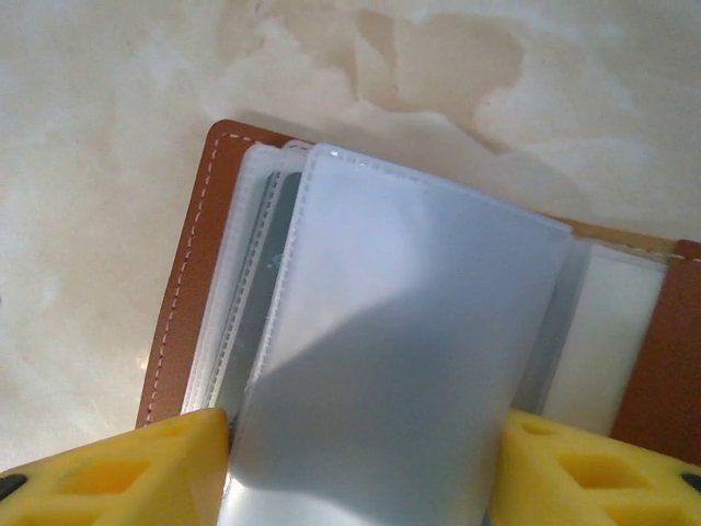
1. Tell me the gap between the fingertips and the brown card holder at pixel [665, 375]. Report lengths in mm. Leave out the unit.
65
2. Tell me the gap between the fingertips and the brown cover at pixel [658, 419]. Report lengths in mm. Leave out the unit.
63
